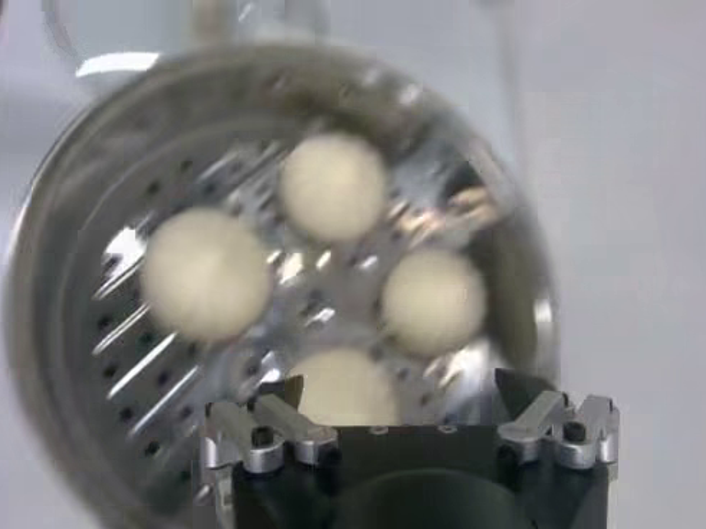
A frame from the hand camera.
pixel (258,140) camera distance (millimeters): 338
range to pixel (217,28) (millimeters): 538
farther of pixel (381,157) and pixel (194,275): pixel (381,157)
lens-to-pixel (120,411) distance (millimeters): 259
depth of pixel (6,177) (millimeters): 424
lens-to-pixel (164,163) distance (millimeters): 311
